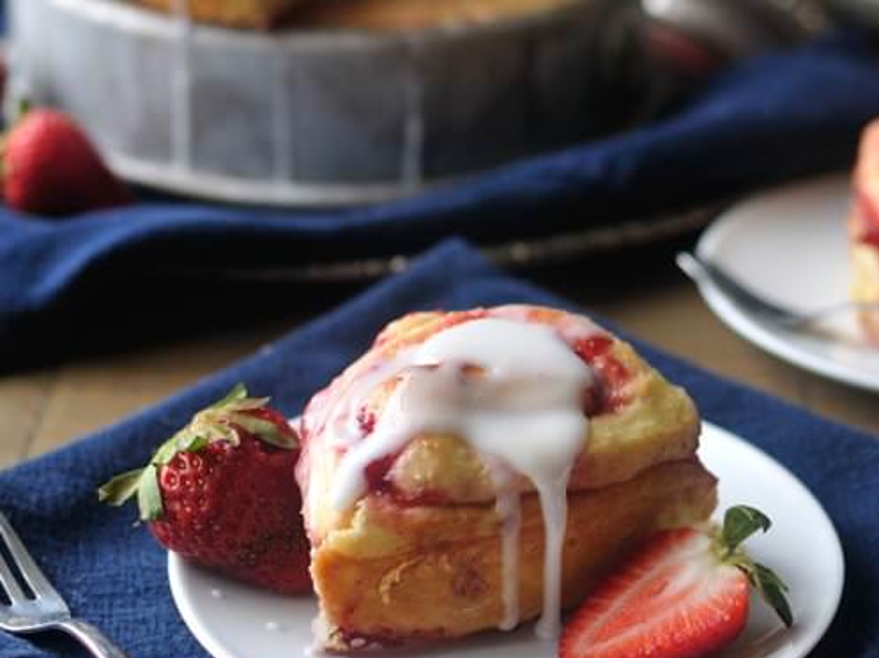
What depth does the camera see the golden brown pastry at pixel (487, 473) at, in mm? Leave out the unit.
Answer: 607
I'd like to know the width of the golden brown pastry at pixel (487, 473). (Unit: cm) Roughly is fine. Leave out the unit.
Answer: 10
